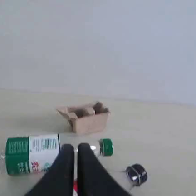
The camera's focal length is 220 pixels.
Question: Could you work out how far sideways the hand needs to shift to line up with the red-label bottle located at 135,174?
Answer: 9.3 centimetres to the right

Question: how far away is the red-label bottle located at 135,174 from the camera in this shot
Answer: 34.7 centimetres

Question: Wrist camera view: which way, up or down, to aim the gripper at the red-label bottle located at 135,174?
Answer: down

